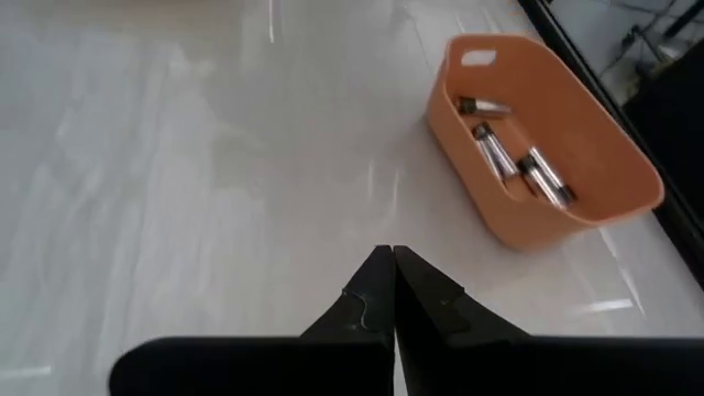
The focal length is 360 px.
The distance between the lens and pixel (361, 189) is 0.231 m.
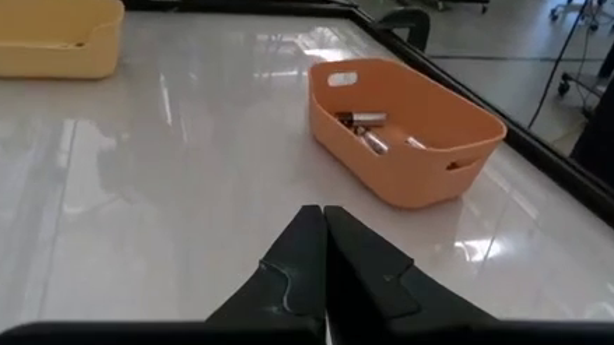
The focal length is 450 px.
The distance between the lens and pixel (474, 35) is 3.989 m.
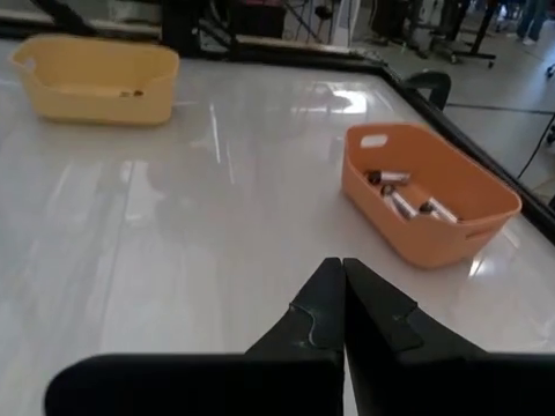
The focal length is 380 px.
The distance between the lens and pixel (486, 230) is 0.282 m.
